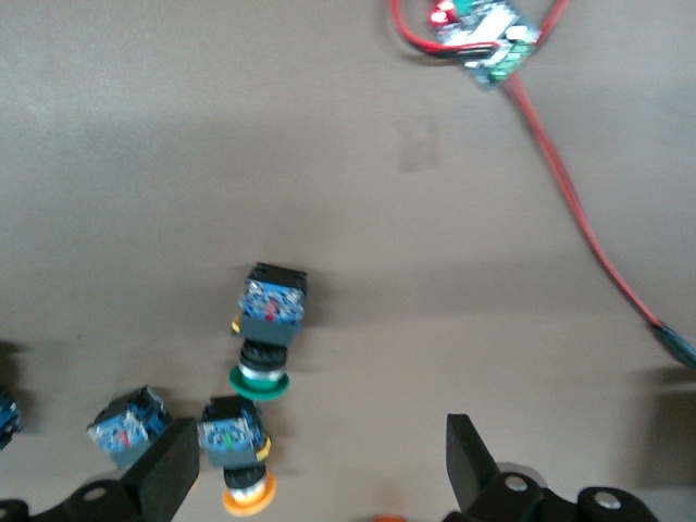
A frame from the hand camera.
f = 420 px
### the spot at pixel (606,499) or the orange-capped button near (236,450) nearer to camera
Closer: the spot at pixel (606,499)

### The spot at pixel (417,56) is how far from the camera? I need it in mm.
The camera is 222mm from the spot at pixel (417,56).

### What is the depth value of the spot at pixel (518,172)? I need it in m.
0.245m.

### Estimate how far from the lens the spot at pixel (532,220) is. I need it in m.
Its depth is about 0.255m.

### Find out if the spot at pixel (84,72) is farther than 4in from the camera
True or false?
true

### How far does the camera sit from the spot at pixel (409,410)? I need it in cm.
Around 30.5cm.

